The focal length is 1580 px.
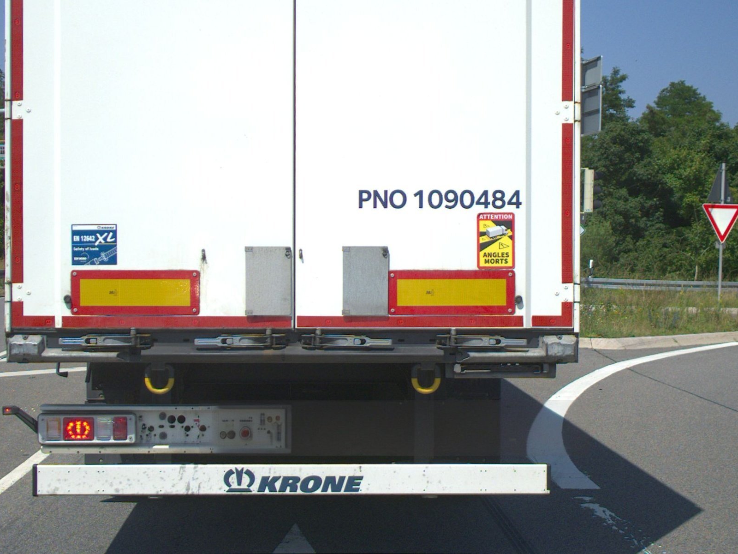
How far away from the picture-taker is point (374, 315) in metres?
7.29

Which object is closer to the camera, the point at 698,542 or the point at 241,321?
the point at 241,321

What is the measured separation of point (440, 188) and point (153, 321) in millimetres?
1499

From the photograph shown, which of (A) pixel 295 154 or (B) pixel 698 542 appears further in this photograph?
(B) pixel 698 542

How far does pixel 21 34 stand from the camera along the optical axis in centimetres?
696

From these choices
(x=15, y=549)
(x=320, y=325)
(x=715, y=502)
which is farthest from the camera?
(x=715, y=502)

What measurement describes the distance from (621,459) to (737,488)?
56.4 inches

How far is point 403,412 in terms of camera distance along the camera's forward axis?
31.4 feet

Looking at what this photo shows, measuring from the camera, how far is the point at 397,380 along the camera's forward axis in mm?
8991

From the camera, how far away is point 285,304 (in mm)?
7220

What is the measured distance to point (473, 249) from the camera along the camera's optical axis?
24.3ft

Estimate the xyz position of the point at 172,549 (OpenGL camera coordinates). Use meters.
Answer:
(-0.98, -1.35, -7.87)

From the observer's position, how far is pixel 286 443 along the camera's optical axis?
727cm

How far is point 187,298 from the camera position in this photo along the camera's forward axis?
6.93m

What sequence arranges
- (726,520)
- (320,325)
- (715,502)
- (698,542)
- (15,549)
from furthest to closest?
(715,502) → (726,520) → (698,542) → (15,549) → (320,325)

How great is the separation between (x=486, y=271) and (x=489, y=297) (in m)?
0.34

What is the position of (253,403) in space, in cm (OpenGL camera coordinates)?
(-73, -79, -1002)

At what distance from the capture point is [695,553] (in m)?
8.19

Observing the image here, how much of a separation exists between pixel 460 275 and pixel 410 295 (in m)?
0.42

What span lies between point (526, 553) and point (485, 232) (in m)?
1.58

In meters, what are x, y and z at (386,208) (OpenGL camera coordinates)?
(0.08, 0.31, -7.22)

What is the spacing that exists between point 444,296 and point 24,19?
2.20 meters
